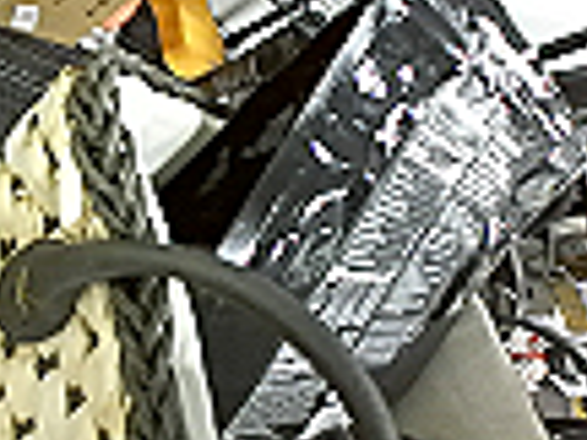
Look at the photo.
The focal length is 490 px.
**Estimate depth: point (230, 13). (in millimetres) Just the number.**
1160

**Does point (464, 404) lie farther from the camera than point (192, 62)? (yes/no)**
no

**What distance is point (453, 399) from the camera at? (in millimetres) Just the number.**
383

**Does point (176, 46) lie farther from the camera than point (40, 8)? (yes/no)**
yes

